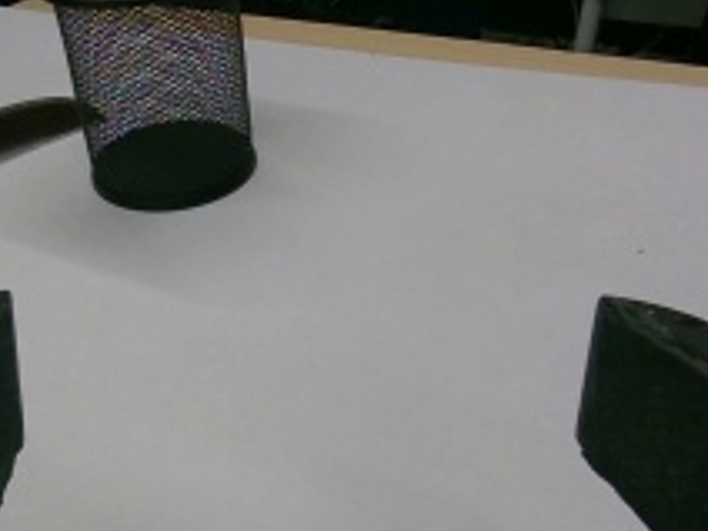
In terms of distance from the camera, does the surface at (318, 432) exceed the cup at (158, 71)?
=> No.
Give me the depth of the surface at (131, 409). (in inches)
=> 9.1 in.
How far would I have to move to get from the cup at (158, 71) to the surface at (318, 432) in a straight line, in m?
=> 0.162 m.
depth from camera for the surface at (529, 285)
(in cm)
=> 28.6 cm.
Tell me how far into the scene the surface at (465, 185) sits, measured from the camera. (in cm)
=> 34.4 cm.
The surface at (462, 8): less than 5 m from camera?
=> Yes.
